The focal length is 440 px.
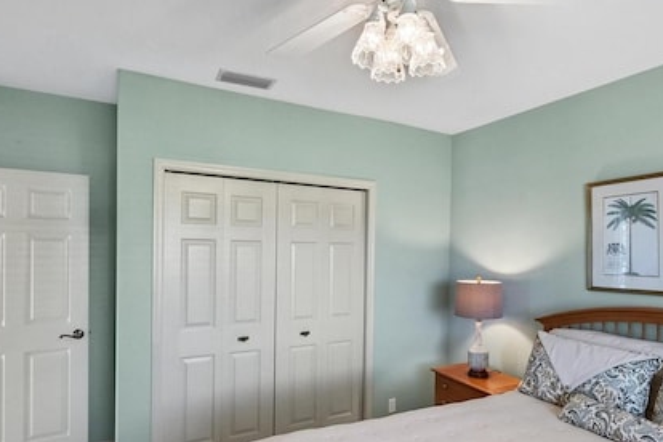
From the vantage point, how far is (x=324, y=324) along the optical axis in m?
3.32

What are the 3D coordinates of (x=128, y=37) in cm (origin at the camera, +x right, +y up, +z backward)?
(-99, 89, -232)

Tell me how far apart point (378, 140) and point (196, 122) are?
1373mm

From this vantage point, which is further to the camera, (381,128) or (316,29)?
(381,128)

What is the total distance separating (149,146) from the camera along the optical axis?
2.77 metres

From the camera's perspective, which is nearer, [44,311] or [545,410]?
[545,410]

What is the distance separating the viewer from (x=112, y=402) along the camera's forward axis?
323cm

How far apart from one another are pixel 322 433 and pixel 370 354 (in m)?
1.59

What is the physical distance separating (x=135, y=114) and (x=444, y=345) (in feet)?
9.48

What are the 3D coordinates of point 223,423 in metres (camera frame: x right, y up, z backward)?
(-0.73, -1.39, -2.96)

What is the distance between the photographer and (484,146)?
11.4 ft

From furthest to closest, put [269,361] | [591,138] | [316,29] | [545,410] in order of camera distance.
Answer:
[269,361], [591,138], [545,410], [316,29]

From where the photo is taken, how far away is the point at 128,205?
2.70 m

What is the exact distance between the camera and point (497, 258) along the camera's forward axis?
3.25 m

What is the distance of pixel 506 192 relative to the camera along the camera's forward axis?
3.22 m

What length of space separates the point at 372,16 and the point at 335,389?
8.79 ft

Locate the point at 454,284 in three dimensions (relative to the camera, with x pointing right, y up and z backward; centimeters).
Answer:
(107, -56, -372)

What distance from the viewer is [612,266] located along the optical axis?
8.13 feet

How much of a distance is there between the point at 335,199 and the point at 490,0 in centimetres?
212

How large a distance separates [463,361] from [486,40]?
247 centimetres

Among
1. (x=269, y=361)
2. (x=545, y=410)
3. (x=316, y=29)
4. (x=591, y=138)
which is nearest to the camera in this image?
(x=316, y=29)

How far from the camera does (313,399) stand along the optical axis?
3.25 m

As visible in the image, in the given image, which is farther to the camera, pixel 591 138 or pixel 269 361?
pixel 269 361
